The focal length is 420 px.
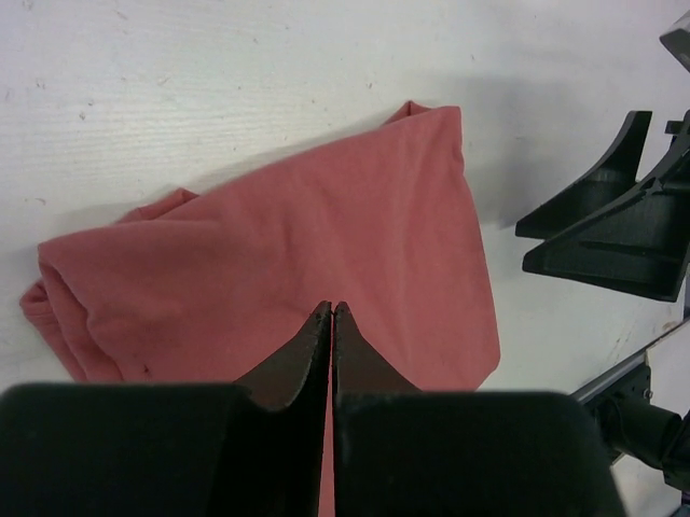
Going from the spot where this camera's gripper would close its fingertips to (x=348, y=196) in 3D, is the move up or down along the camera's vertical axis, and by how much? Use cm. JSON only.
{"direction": "up", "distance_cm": 6.1}

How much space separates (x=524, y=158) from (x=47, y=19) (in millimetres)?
335

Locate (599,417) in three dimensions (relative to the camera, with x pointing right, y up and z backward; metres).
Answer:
(0.282, -0.177, -0.473)

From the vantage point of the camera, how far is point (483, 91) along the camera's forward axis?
1.066 ft

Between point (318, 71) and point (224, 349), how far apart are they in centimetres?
16.5

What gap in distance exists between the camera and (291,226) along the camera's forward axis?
8.38 inches

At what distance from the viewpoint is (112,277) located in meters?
0.173

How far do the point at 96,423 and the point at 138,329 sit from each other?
0.165 meters

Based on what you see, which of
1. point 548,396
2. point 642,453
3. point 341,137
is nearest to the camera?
point 548,396

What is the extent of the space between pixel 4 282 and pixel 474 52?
323 millimetres

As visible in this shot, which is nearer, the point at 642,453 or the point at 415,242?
the point at 415,242

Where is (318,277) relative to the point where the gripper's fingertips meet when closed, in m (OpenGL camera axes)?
(-0.010, 0.016, -0.076)

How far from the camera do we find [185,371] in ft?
0.635

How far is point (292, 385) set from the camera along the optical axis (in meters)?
0.081

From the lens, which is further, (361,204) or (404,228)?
(404,228)

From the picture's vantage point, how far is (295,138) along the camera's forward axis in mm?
241

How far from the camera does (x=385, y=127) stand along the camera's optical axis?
0.248 meters

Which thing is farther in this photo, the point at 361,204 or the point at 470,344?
the point at 470,344

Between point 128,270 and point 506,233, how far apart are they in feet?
0.963

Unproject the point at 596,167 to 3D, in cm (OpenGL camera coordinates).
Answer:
(18.4, 7.1, -31.4)

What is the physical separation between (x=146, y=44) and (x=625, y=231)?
27.0 centimetres

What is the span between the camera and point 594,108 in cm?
41.7

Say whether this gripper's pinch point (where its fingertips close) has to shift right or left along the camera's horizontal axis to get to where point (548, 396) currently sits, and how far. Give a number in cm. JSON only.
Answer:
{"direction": "right", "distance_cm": 2.5}

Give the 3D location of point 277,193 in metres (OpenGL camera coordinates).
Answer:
(-0.037, 0.034, -0.208)

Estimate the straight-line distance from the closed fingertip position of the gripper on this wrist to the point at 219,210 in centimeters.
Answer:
8.4

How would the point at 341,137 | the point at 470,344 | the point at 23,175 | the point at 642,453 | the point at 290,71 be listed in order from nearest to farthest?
1. the point at 23,175
2. the point at 290,71
3. the point at 341,137
4. the point at 470,344
5. the point at 642,453

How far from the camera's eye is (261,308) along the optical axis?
213mm
